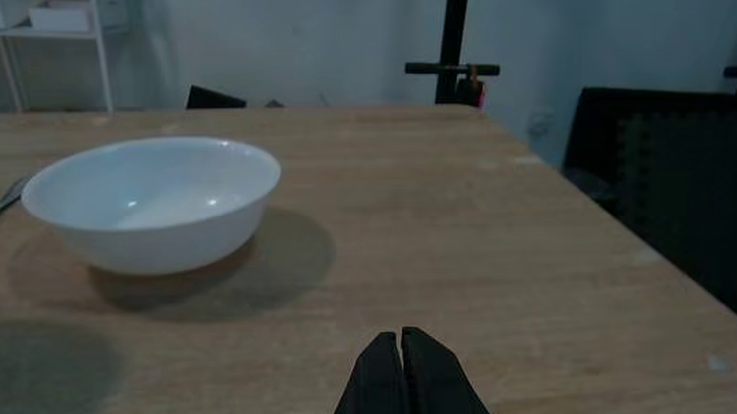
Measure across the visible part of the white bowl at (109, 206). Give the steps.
True size ~ 12.6 cm
Edge pixels: (25, 206), (264, 206)
Size in the image = 264 - 25 = 239 px
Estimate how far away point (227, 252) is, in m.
0.32
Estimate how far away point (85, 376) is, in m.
0.26
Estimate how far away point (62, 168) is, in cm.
35.3
